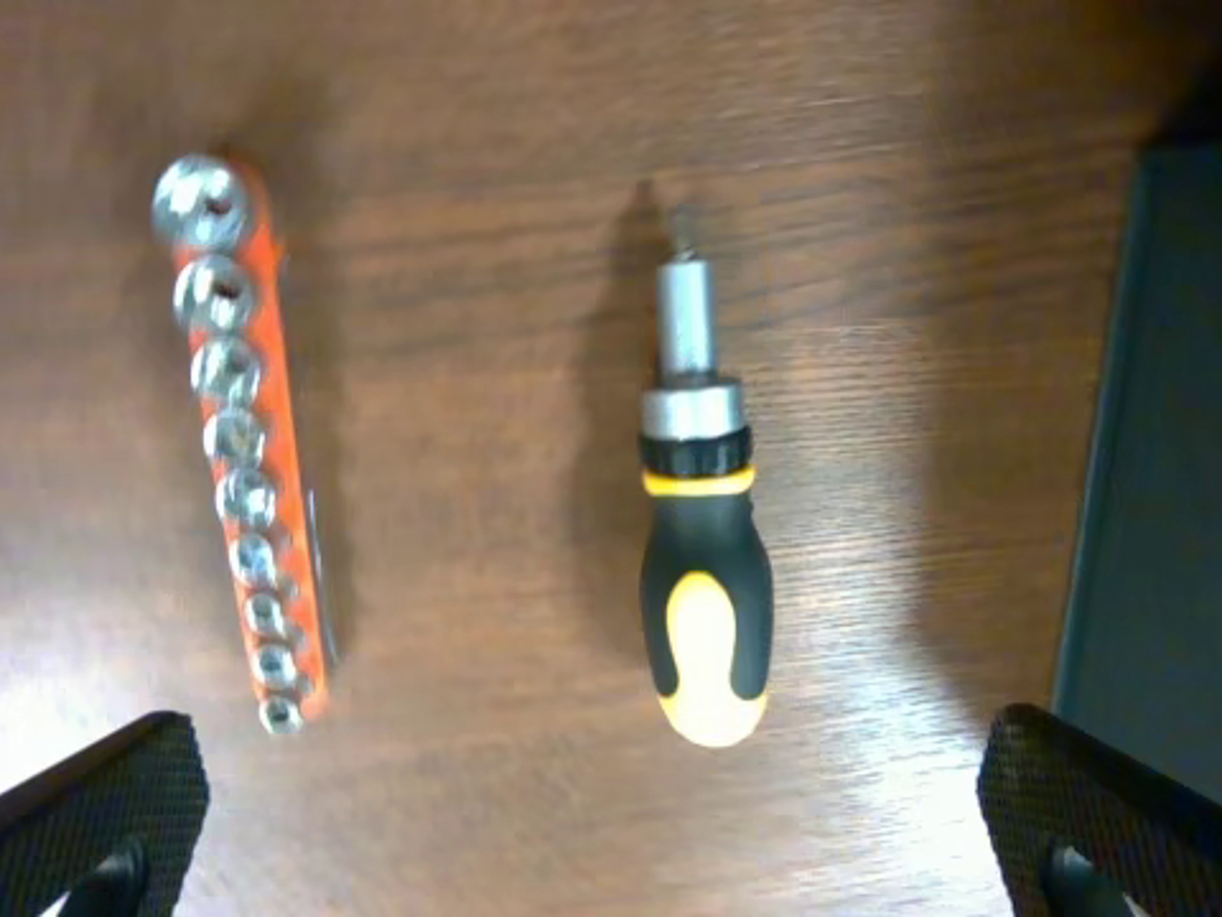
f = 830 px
How much is the width of the yellow-and-black screwdriver handle? [inches] Round it. Just the number.
1
